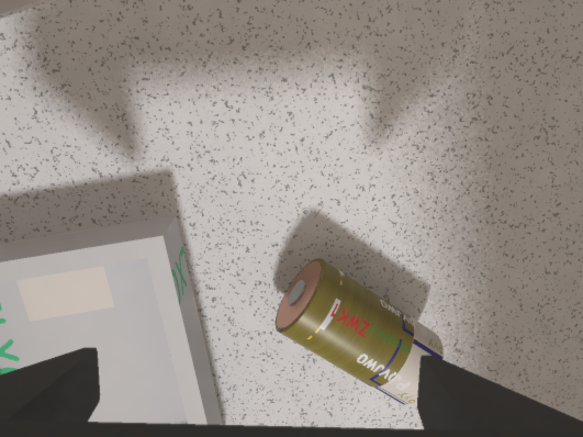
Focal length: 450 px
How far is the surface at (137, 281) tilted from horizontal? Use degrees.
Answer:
about 0°
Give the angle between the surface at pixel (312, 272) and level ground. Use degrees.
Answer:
about 90°
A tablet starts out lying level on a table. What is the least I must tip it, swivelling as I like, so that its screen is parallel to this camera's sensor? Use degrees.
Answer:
about 17°
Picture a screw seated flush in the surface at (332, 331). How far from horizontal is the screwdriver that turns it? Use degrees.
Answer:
about 89°
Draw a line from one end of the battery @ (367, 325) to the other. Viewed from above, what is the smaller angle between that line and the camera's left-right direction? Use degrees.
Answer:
about 35°
